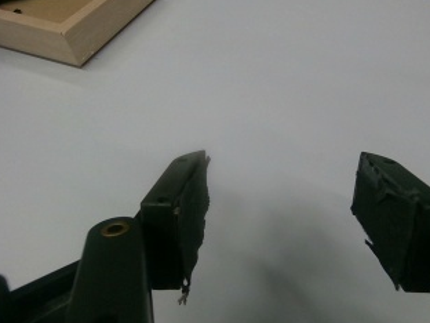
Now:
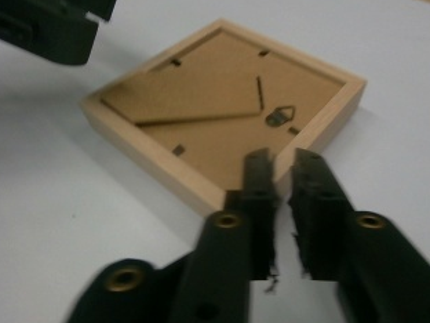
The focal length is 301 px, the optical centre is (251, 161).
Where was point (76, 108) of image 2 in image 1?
out of view
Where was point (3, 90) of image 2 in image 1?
out of view
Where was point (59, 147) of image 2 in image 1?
out of view
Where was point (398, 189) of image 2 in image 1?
[157, 79]
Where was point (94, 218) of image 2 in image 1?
out of view
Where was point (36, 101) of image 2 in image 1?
out of view
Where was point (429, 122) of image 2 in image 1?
[192, 32]
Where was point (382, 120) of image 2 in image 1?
[154, 36]
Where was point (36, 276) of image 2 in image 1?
out of view
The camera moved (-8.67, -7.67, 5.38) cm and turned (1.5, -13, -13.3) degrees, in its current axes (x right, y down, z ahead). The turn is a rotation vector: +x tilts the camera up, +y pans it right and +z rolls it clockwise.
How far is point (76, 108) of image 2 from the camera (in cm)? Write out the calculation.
In image 1: out of view, so can't triangulate
Estimated depth ≈ 21.1 cm
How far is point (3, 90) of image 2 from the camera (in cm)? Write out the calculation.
In image 1: out of view, so can't triangulate
Estimated depth ≈ 22.3 cm
